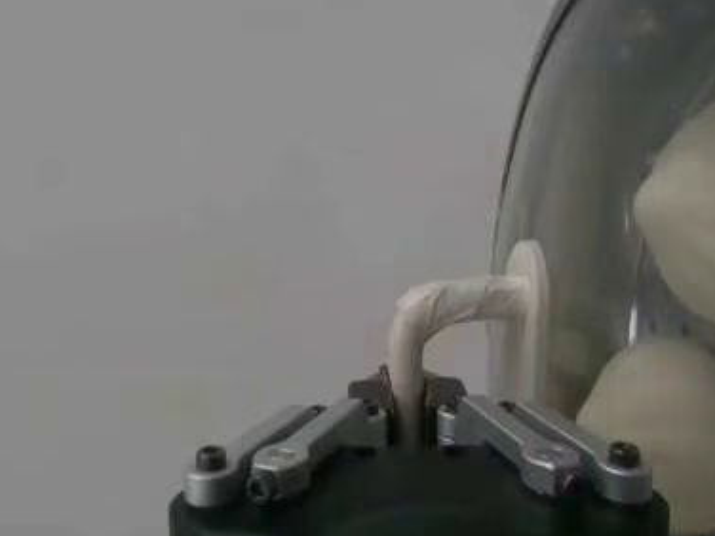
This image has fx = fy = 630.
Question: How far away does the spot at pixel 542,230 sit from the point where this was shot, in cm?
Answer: ~30 cm

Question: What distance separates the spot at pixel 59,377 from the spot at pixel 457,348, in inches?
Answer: ~12 in

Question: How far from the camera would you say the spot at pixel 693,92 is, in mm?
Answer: ~233 mm

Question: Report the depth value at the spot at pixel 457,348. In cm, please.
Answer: ~50 cm

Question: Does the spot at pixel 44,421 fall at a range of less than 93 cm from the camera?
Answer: yes

